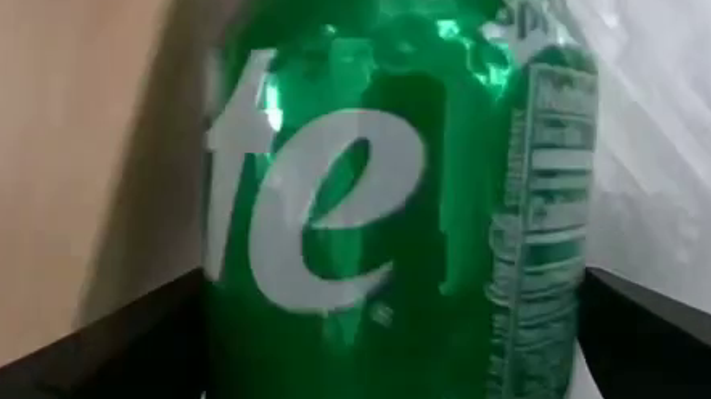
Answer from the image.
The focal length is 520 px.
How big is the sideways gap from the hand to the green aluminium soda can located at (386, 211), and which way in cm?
Left 0.6 cm
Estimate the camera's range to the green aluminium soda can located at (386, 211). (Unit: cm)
6.9 cm
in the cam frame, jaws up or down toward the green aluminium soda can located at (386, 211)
Up
